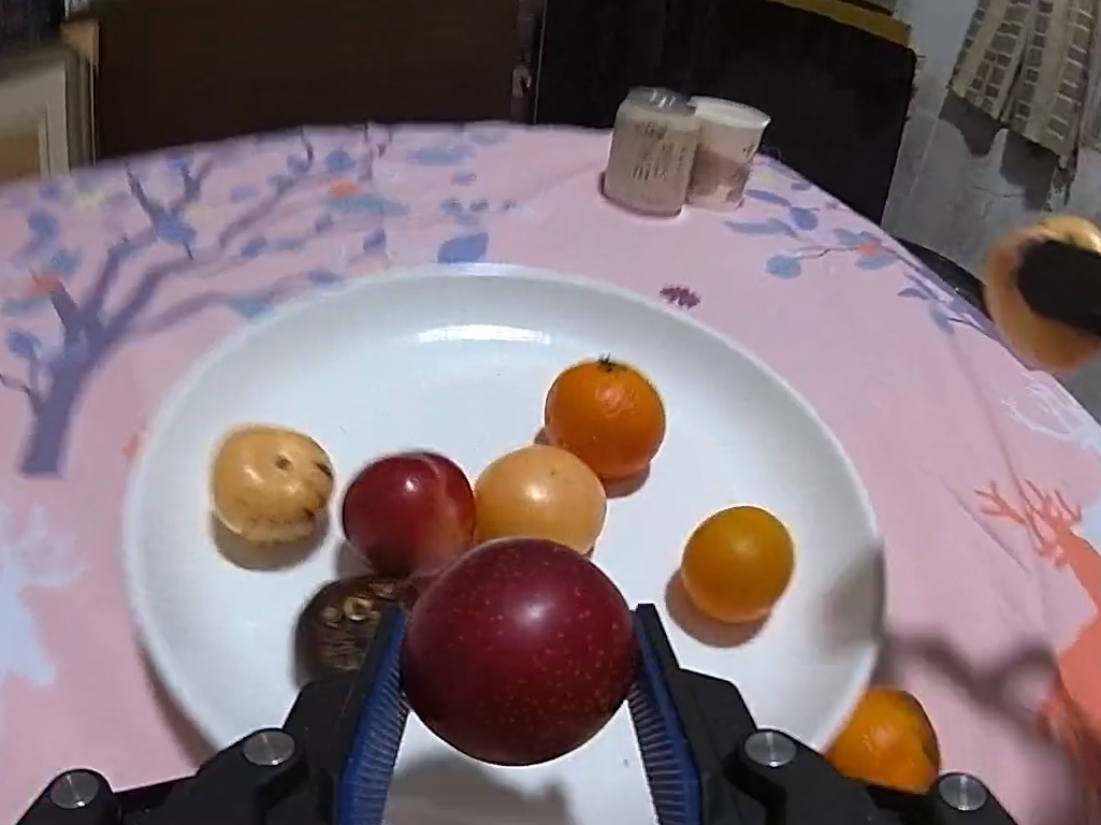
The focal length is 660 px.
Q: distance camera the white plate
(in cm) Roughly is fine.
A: About 27 cm.
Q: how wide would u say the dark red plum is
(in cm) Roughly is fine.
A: Looks like 4 cm.
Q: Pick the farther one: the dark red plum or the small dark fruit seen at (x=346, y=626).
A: It would be the small dark fruit.
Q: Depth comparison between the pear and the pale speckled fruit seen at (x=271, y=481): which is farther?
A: The pale speckled fruit is more distant.
